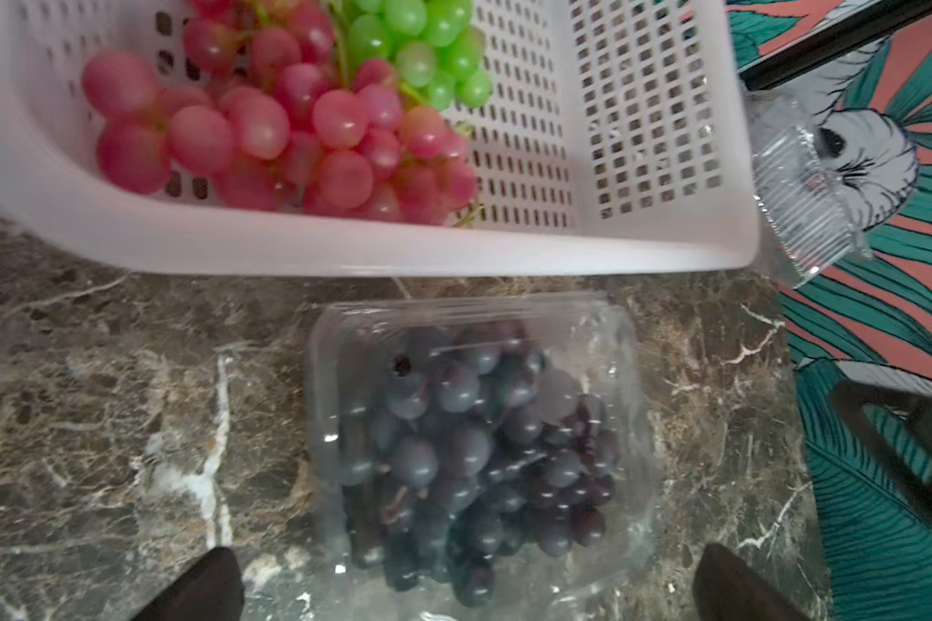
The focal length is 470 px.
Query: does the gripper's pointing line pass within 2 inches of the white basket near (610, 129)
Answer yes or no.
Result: No
